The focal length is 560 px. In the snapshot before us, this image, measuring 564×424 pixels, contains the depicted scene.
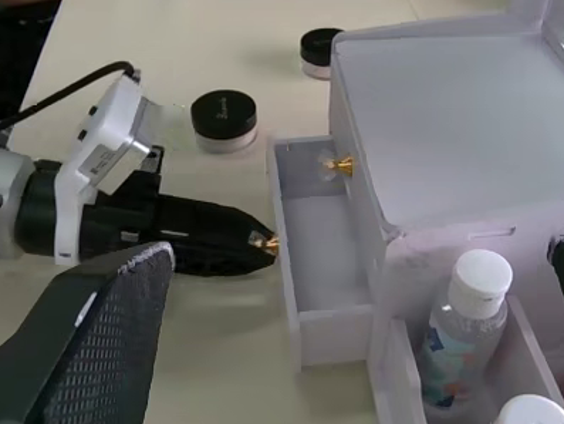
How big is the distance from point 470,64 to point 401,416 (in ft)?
0.644

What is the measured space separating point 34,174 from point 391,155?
0.618 ft

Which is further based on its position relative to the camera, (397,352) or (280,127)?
(280,127)

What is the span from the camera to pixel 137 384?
0.084 meters

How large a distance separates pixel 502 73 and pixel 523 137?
5.9 centimetres

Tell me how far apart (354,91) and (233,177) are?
0.156m

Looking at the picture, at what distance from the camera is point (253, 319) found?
337 mm

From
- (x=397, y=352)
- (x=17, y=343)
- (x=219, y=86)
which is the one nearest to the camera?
(x=17, y=343)

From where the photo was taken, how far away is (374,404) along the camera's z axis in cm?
29.3

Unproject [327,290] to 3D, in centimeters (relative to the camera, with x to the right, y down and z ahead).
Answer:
(2.7, 4.7, 33.4)

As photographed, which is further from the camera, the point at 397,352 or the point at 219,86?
the point at 219,86

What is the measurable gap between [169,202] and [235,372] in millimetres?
102

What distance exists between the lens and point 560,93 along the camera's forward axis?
11.54 inches

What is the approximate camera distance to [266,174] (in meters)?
0.431

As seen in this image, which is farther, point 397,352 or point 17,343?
point 397,352

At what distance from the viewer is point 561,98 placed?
0.288m

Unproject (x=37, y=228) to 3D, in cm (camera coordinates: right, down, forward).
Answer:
(-12.8, 0.8, 29.8)

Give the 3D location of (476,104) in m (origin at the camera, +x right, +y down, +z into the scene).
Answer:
(0.101, -0.056, 0.286)

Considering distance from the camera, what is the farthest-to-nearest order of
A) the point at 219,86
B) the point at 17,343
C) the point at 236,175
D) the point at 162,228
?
1. the point at 219,86
2. the point at 236,175
3. the point at 162,228
4. the point at 17,343

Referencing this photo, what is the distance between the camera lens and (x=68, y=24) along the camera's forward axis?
0.585m

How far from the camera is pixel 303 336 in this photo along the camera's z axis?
287mm

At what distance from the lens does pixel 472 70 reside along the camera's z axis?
1.016 ft

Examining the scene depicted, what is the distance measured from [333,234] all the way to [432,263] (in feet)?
0.418
